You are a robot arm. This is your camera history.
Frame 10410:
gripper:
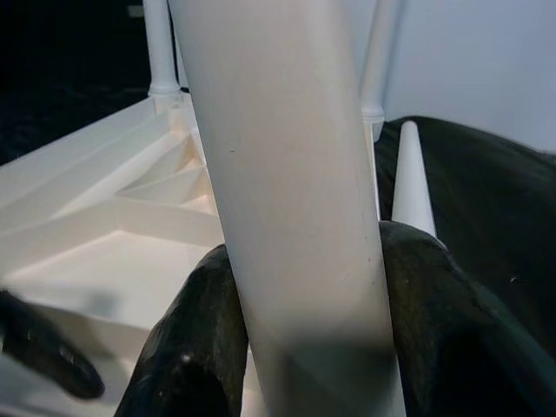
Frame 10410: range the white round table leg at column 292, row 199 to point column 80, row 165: 12.8 inches
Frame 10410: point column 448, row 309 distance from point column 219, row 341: 1.5 inches
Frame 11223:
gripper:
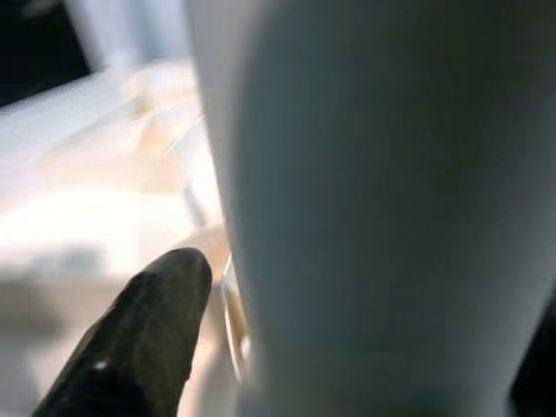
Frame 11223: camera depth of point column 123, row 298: 2.8 inches
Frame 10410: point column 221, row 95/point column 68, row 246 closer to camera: point column 221, row 95
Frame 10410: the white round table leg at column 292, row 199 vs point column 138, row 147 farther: point column 138, row 147
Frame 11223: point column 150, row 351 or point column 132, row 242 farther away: point column 132, row 242
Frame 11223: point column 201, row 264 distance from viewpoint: 3.6 inches
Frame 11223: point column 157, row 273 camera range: 3.1 inches
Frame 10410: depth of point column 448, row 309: 2.3 inches
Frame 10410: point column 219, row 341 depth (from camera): 2.4 inches
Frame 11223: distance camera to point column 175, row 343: 2.8 inches
